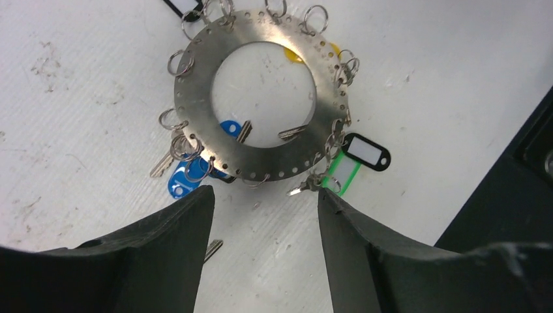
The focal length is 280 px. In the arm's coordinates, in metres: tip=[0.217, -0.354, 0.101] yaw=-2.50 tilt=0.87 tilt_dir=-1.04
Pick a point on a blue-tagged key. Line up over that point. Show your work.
Blue-tagged key: at (182, 184)
Spot straight below the gripper: (256, 178)
Error right in the image ≈ -0.059 m
Error up in the image ≈ -0.004 m
Image right, in the arm's axes = (cos(yaw), sin(yaw)) = (cos(-2.50), sin(-2.50)) = (-0.801, -0.598)
Image up, in the arm's axes = (-sin(yaw), cos(yaw)) = (0.598, -0.801)
Move = error right · image right + error up · image up = -0.059 · (-0.801, -0.598) + (-0.004) · (0.598, -0.801) = (0.045, 0.038) m
Goal = tip + move = (0.217, -0.354) + (0.045, 0.038) = (0.262, -0.316) m
Distance to move = √(0.045² + 0.038²) = 0.059 m
Lined up already (within 0.02 m)? 0.059 ≥ 0.02, so no
